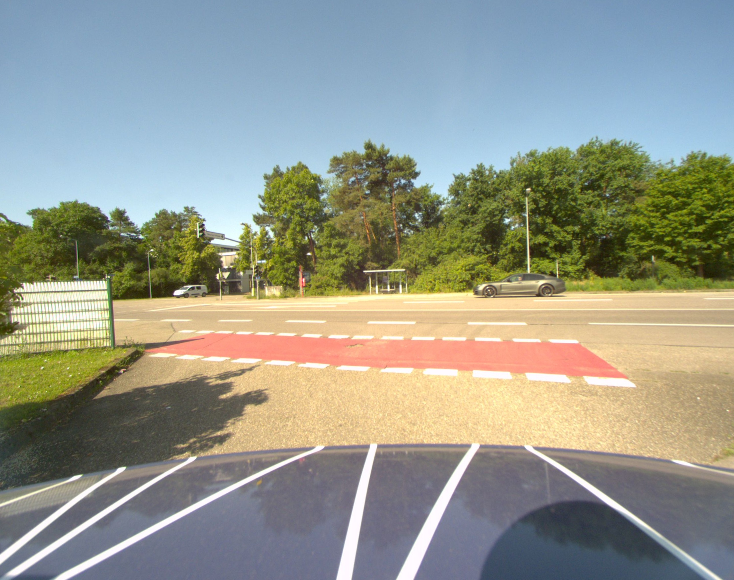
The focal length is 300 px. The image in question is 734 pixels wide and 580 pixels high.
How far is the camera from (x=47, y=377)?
16.9 feet

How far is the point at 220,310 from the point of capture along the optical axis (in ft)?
54.2

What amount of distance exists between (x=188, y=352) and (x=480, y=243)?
32.6 m

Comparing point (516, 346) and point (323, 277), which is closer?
point (516, 346)

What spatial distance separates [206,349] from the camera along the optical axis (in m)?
7.35

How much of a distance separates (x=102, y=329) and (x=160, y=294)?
52.8 m

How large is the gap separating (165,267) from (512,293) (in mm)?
57306

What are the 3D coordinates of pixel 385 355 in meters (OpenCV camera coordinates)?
(0.39, 1.35, 6.18)

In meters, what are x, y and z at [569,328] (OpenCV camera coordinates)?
(5.25, 1.00, 7.65)

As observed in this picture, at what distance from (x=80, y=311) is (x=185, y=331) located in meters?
3.91

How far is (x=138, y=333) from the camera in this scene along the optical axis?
9.98 m

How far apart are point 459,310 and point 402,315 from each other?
8.18 feet

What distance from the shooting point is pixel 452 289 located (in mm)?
28072

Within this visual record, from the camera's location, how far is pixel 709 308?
9.60m

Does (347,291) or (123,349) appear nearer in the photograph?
(123,349)

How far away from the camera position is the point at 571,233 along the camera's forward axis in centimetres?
3206

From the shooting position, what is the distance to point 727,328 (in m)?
6.81

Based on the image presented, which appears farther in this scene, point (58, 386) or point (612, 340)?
point (612, 340)

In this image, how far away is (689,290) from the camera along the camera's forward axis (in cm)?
1757

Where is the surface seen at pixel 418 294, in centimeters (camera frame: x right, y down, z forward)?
(422, 41, 2462)

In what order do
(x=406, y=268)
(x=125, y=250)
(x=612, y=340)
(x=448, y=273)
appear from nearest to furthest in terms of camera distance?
(x=612, y=340)
(x=448, y=273)
(x=406, y=268)
(x=125, y=250)

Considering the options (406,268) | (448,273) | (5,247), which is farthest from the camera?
(406,268)

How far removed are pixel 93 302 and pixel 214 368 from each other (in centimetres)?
303
